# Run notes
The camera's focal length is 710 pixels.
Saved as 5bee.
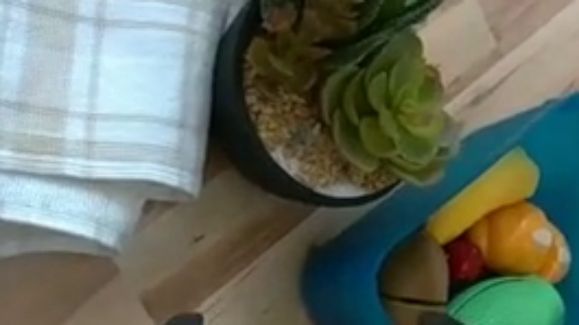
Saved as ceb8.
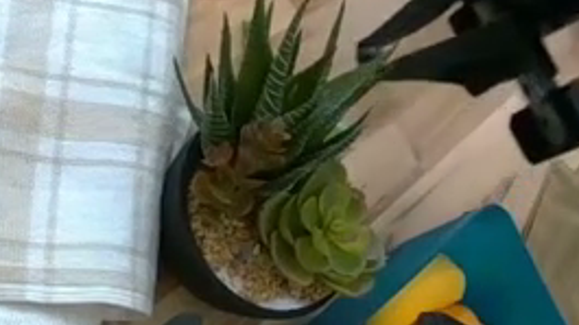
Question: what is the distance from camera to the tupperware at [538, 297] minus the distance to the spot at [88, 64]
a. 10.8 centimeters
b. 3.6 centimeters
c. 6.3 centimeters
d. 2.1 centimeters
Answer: a

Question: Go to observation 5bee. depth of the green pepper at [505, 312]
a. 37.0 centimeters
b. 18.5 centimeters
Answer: a

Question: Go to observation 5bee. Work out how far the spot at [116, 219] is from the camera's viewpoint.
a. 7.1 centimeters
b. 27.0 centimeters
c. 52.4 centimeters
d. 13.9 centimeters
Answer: b

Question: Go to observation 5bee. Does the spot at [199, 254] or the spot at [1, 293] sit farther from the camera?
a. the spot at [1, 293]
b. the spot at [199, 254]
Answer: b

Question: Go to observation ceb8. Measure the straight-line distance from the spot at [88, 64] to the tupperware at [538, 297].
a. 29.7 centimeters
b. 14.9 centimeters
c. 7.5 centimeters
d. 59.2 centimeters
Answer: a

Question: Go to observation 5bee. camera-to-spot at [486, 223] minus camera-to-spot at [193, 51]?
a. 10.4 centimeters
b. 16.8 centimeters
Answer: a

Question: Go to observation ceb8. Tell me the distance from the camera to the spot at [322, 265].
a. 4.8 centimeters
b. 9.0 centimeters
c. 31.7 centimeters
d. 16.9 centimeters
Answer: c

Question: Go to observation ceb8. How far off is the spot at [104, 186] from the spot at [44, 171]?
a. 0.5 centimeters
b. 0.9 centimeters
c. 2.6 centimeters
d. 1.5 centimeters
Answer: c

